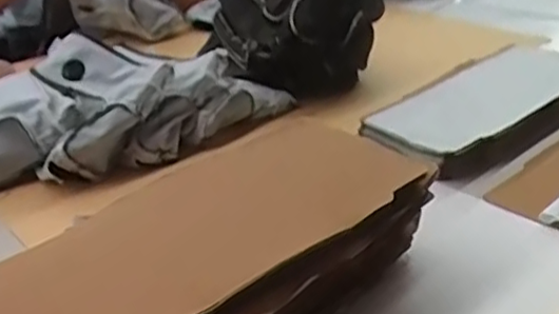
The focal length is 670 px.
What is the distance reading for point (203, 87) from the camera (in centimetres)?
105.1

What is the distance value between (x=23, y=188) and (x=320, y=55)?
536 millimetres

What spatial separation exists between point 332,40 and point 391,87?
15.6 cm

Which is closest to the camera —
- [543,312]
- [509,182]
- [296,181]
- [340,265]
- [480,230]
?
[340,265]

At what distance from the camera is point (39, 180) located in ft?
3.163

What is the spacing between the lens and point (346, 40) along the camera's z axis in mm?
1149

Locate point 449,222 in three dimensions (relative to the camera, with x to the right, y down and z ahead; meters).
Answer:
(0.213, 0.082, 0.834)

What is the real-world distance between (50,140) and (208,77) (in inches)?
10.16

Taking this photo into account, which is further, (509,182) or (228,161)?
(509,182)

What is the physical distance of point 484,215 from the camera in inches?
32.99

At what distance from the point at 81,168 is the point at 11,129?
11.0 cm

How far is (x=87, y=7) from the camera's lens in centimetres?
161.8

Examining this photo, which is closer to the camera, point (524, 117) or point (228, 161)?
point (228, 161)

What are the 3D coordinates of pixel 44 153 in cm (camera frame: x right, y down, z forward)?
(-35.1, -0.5, 100.3)

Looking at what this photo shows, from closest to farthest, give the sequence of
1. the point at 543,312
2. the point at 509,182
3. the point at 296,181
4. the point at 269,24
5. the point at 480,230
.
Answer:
the point at 543,312
the point at 296,181
the point at 480,230
the point at 509,182
the point at 269,24

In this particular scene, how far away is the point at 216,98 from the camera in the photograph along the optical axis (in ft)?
3.496

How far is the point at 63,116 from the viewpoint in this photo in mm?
981

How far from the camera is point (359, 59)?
3.957 ft

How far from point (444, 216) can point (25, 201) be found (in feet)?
1.871

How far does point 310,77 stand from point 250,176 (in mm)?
546

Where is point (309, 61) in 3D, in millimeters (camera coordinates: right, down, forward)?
(53, -167, 1180)

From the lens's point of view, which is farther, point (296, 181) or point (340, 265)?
point (296, 181)

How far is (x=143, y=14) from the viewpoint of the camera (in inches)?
67.60
